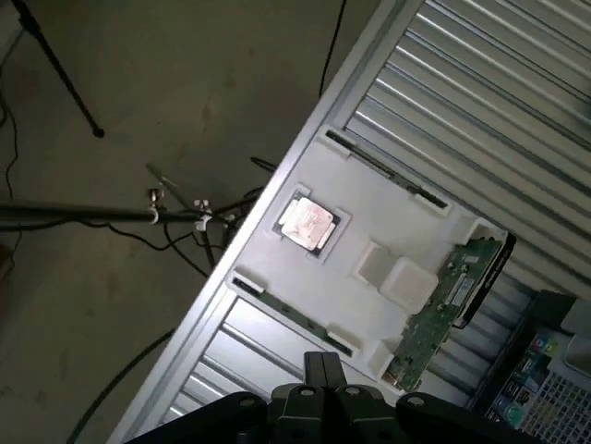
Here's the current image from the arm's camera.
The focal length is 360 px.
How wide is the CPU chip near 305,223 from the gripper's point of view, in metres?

I'd say 0.052 metres.

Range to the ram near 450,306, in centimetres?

About 30.7 centimetres.

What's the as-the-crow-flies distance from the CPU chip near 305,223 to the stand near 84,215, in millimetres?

I'd say 223 millimetres.

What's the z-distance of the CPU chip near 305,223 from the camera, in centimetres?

It's about 35.7 centimetres away.

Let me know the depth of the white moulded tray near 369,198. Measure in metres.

I'd say 0.369 metres.

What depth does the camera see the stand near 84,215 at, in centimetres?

The camera is 36.5 centimetres from the stand near 84,215.

